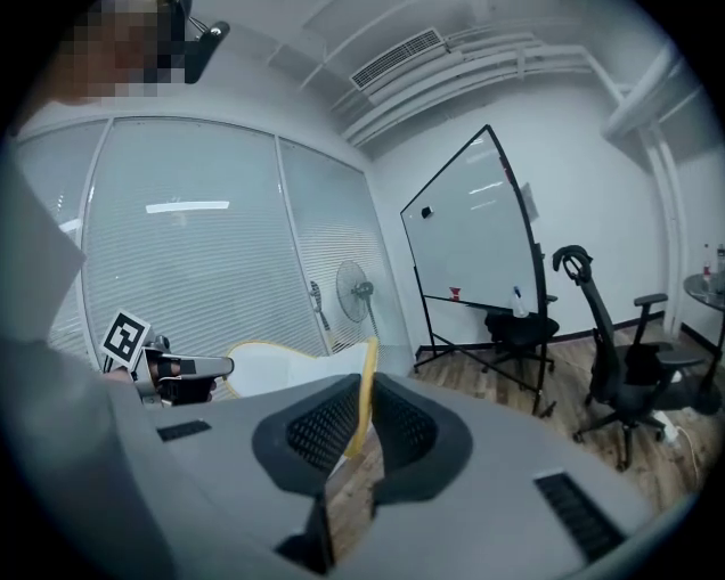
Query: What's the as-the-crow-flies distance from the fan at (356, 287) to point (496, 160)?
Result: I get 3.9 feet.
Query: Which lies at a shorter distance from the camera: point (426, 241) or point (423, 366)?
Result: Point (426, 241), by the look of it.
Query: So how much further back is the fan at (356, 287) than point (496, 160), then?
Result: Roughly 2.7 feet.
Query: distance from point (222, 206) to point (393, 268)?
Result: Approximately 5.4 feet.
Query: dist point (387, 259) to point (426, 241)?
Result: I'd say 1.8 feet.
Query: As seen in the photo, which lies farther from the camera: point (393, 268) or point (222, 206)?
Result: My answer is point (393, 268).
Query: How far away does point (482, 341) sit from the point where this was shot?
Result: 5.4 feet or so.
